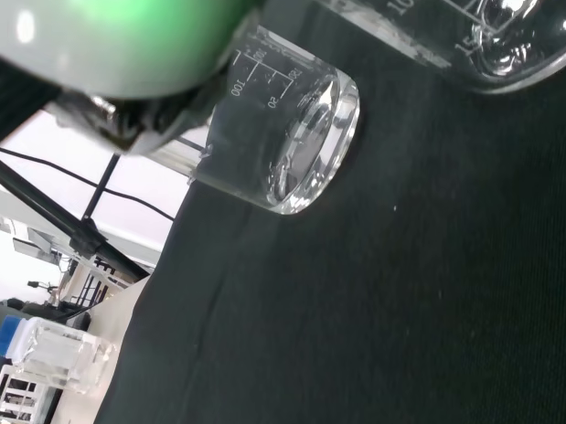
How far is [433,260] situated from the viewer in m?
0.129

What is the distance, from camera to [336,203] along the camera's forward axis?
7.59 inches

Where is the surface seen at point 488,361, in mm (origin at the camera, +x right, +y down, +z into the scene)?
(37, 27, 102)

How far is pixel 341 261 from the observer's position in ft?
0.562

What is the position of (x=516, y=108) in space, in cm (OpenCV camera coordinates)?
(5.1, -2.3, 12.4)

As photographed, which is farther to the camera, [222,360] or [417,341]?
[222,360]

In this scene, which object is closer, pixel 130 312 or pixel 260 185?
pixel 260 185

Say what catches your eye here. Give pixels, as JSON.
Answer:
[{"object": "clear plastic box", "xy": [55, 355]}]

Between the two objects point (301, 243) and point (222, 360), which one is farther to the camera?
point (222, 360)

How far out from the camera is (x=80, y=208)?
72.8 cm

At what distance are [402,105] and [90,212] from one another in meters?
0.566

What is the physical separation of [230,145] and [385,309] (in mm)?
114

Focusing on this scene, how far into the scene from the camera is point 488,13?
107 mm

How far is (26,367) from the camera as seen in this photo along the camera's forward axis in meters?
0.584

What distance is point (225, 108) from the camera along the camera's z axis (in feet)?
0.764

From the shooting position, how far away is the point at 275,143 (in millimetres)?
236

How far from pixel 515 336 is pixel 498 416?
0.014 m

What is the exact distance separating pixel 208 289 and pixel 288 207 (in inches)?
3.93
